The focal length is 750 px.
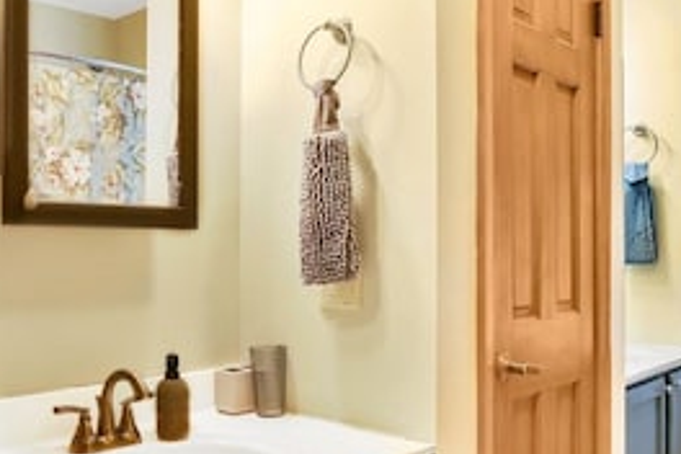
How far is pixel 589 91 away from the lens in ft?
7.24

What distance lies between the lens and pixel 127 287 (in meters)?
1.65

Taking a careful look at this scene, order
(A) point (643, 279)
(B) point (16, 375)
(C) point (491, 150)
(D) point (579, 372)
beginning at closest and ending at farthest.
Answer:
(B) point (16, 375)
(C) point (491, 150)
(D) point (579, 372)
(A) point (643, 279)

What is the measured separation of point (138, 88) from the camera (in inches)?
65.0

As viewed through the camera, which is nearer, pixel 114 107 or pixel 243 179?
pixel 114 107

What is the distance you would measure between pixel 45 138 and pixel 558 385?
1.42 m

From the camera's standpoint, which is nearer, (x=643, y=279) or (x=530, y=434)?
(x=530, y=434)

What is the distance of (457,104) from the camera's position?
5.44ft

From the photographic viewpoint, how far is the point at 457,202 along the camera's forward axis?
1653 millimetres

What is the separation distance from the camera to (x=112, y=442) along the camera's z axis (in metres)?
1.44

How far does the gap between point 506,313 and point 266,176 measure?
656 millimetres

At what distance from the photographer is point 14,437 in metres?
1.39

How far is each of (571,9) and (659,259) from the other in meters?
1.44

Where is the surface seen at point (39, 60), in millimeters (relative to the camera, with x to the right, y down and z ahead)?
(-613, -338, 1465)

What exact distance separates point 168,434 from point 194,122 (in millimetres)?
722

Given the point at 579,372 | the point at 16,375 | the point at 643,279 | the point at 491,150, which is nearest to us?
the point at 16,375

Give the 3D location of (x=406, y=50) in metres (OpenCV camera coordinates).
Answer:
(0.13, -0.37, 1.62)

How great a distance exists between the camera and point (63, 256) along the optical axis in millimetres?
1517

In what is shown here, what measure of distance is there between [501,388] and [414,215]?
482mm

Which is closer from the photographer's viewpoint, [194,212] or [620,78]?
[194,212]

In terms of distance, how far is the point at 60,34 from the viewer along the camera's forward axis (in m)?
1.50

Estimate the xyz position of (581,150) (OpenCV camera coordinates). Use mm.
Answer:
(644, -205, 2179)

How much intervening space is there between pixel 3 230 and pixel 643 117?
2.68 m
